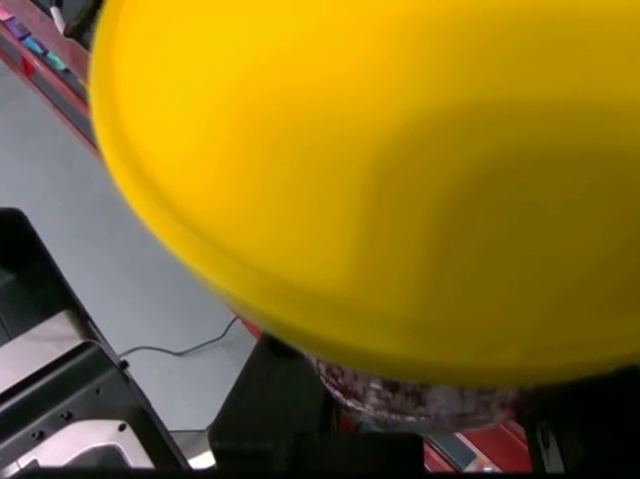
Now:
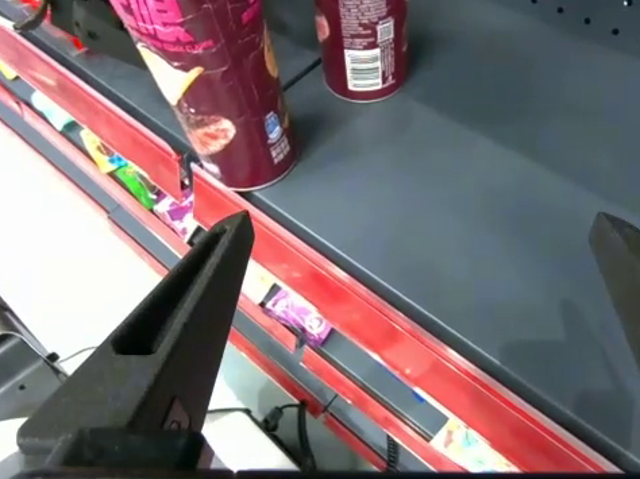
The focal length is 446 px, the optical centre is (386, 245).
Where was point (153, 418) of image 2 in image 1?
on the gripper
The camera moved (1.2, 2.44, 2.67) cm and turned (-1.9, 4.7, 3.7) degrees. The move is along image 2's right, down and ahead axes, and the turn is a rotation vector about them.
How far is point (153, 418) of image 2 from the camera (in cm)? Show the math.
In image 1: it moves with the camera, so can't triangulate
Estimated depth: about 7.1 cm
